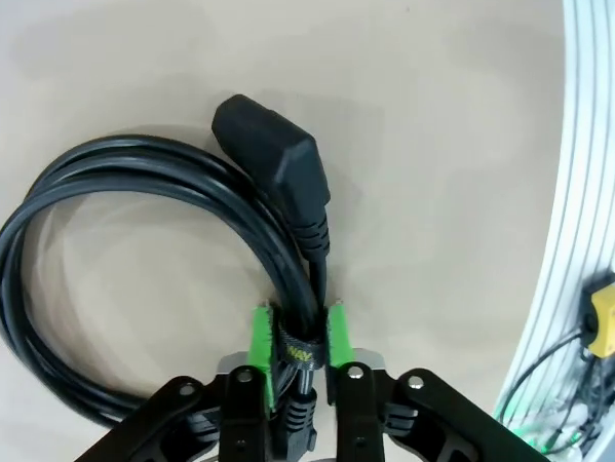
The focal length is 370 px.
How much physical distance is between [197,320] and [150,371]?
0.040m

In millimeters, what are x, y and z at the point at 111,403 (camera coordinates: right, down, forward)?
(-99, 87, 156)

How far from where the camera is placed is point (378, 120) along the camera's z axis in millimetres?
135

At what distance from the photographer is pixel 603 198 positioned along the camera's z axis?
1.084 feet

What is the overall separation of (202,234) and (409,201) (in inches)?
3.27

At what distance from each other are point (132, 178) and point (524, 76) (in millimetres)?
162

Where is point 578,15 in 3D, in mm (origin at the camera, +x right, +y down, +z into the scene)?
(277, -221, 259)

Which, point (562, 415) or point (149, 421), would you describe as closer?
point (149, 421)

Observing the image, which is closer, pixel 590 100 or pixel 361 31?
pixel 361 31

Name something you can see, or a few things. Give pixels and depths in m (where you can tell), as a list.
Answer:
- thick black rubber power cord (127,165)
- moulded plug (272,155): 0.096 m
- black strap (300,353): 0.136 m

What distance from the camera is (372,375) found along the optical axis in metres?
0.103

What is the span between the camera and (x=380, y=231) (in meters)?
0.150

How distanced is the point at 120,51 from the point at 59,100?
32 mm

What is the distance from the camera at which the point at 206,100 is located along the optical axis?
0.125 meters

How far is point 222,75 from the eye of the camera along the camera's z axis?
123mm

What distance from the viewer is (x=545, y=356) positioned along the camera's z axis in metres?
0.391

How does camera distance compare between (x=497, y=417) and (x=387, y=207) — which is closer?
(x=387, y=207)

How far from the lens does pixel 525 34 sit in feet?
0.421
